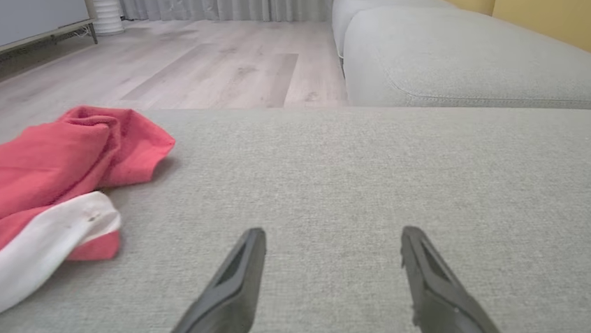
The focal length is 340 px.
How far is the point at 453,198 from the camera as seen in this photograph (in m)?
0.219

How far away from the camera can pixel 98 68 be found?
6.816 ft

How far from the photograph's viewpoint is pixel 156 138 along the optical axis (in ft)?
0.925

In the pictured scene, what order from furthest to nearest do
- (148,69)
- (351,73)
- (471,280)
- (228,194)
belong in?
(148,69)
(351,73)
(228,194)
(471,280)

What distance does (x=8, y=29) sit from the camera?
1.922 m

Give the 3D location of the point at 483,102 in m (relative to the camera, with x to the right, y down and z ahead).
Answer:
(0.314, -0.108, 0.559)

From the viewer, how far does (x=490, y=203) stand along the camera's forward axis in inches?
8.34

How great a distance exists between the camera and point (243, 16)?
3.527m

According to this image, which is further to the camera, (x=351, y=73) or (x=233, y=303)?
(x=351, y=73)

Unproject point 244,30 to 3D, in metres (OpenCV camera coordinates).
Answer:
(-0.420, -1.132, 3.093)

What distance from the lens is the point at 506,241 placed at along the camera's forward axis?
0.182 m

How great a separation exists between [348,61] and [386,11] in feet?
0.704

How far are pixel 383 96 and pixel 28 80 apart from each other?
1.999 metres

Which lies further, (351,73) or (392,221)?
(351,73)

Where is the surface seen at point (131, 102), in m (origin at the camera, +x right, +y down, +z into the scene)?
(-0.684, -0.263, 1.553)

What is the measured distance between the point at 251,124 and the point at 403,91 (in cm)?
34.5

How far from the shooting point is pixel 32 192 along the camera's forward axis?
0.194m

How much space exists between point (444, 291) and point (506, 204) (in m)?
0.170

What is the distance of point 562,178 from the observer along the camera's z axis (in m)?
0.231

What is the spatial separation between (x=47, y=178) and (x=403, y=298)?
0.205 meters

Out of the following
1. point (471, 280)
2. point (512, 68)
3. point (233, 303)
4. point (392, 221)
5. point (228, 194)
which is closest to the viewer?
point (233, 303)

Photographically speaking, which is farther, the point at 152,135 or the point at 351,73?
the point at 351,73

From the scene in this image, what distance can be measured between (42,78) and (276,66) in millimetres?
1210
